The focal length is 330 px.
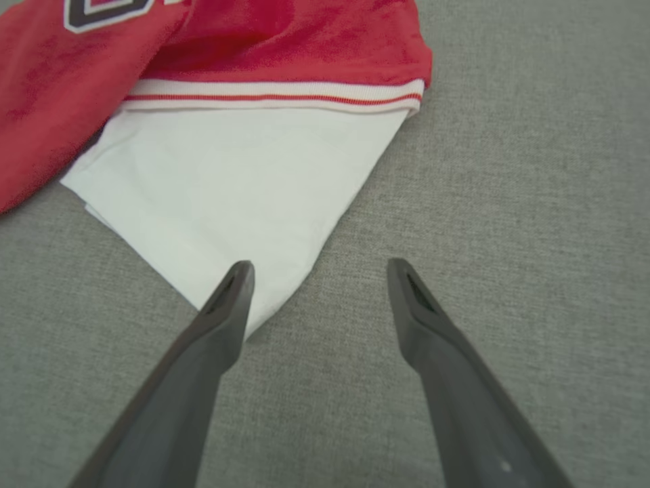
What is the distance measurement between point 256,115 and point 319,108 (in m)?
0.031

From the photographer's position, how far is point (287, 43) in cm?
17.3

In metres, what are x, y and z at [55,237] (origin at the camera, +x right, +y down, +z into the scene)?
(-0.129, -0.003, 0.150)

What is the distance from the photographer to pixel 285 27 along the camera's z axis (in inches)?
6.74

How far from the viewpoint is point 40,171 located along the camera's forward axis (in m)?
0.153

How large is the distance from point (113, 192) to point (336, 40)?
133 mm

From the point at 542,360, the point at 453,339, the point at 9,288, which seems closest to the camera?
the point at 453,339

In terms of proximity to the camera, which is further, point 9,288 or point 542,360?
point 9,288

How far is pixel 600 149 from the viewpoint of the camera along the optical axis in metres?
0.151

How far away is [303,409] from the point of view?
0.118m

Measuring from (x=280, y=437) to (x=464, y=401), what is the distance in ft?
0.240

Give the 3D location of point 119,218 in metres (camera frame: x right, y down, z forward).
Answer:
(-0.092, -0.011, 0.144)

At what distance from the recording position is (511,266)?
13.2cm

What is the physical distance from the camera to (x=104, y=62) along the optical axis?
0.147 meters

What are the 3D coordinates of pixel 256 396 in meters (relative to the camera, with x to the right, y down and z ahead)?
(-0.025, 0.056, 0.120)

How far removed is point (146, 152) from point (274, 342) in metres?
0.110

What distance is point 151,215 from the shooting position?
0.143 meters

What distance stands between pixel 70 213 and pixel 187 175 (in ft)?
0.205

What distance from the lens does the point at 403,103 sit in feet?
0.500

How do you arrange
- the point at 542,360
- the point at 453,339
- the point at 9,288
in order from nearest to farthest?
1. the point at 453,339
2. the point at 542,360
3. the point at 9,288

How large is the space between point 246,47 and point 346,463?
0.632 ft

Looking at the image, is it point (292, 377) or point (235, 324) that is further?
point (292, 377)
